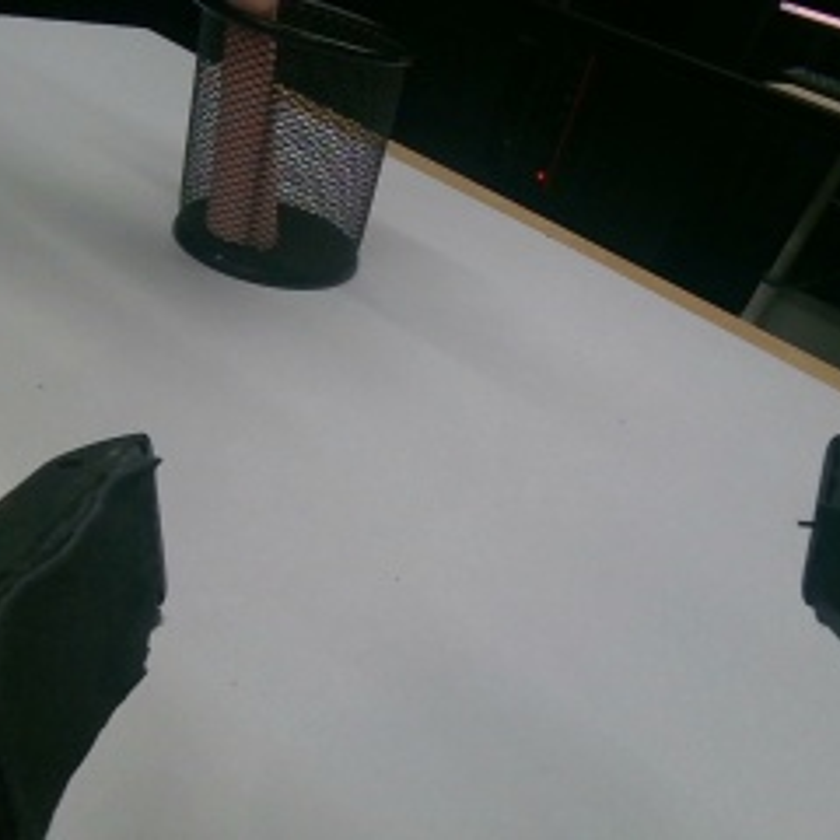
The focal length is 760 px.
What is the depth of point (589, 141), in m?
1.75
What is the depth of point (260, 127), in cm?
28.4
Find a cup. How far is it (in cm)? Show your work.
Location: (281, 148)
Endpoints: (187, 134), (383, 150)
Apparent size = sqrt((383 - 187)^2 + (150 - 134)^2) = 197 px
Real size: about 7.8 cm
Depth = focal length * real size / apparent size = 760 * 7.8 / 197 = 30.1 cm
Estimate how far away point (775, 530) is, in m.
0.27
